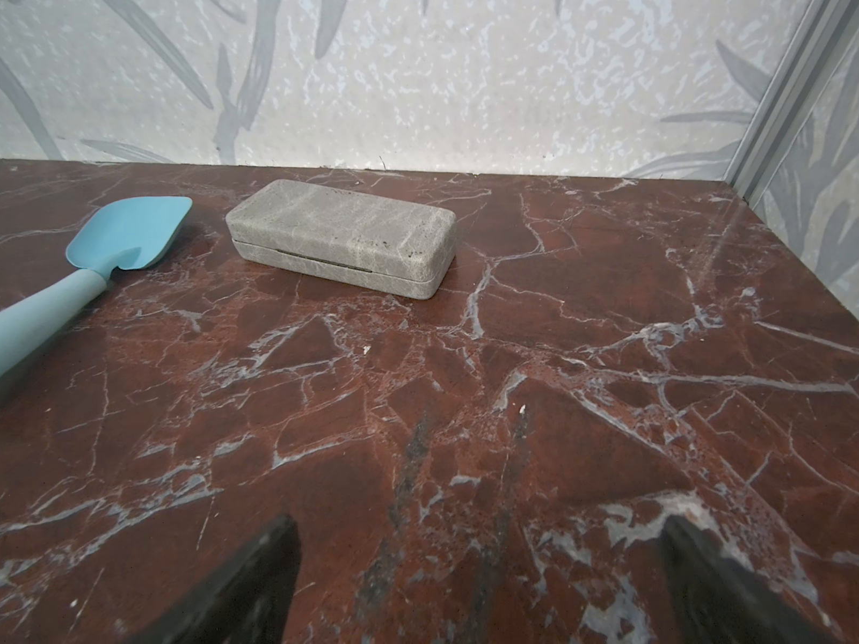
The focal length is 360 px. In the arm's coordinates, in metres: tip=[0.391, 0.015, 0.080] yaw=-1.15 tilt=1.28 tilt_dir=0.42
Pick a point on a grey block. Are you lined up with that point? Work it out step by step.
Grey block: pixel (364, 240)
Where the gripper would land if it went straight down: (467, 601)
Error right in the picture ~ -0.072 m
Error up in the picture ~ 0.181 m
Picture right, in the arm's axes = (cos(yaw), sin(yaw)) = (cos(-1.15), sin(-1.15)) = (0.408, -0.913)
Picture up, in the arm's axes = (-sin(yaw), cos(yaw)) = (0.913, 0.408)
Move = error right * picture right + error up * picture up = -0.072 * (0.408, -0.913) + 0.181 * (0.913, 0.408) = (0.136, 0.140) m
Target = tip + move = (0.391, 0.015) + (0.136, 0.140) = (0.527, 0.155) m
Length of the move = sqrt(0.136**2 + 0.140**2) = 0.195 m
Lined up (within 0.02 m)? 0.195 >= 0.02, so no
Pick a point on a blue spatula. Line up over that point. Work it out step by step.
Blue spatula: pixel (128, 233)
Where the gripper would land if it went straight down: (467, 601)
Error right in the picture ~ -0.266 m
Error up in the picture ~ 0.218 m
Picture right, in the arm's axes = (cos(yaw), sin(yaw)) = (cos(-1.15), sin(-1.15)) = (0.408, -0.913)
Picture up, in the arm's axes = (-sin(yaw), cos(yaw)) = (0.913, 0.408)
Move = error right * picture right + error up * picture up = -0.266 * (0.408, -0.913) + 0.218 * (0.913, 0.408) = (0.091, 0.332) m
Target = tip + move = (0.391, 0.015) + (0.091, 0.332) = (0.482, 0.347) m
Length of the move = sqrt(0.091**2 + 0.332**2) = 0.344 m
Lined up to begin with (within 0.02 m)? 0.344 >= 0.02, so no
